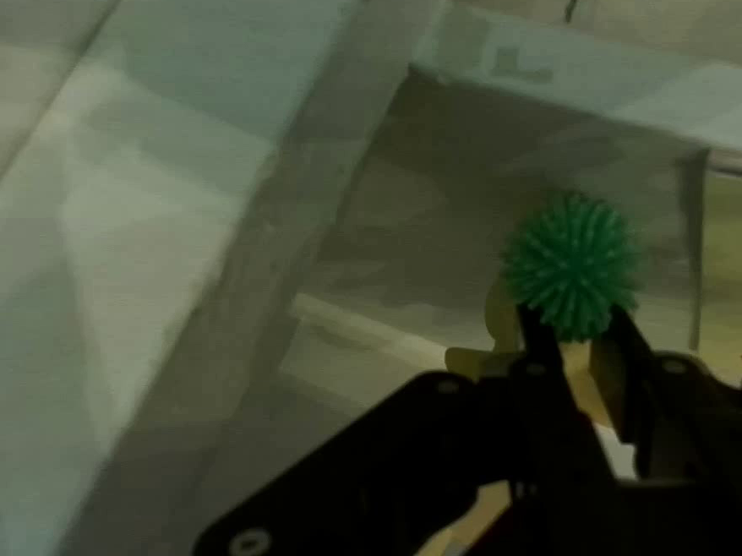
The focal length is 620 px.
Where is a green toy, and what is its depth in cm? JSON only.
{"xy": [573, 257], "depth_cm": 15.4}
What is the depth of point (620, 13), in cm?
48.3
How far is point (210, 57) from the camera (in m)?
0.104
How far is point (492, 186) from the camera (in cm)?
18.9
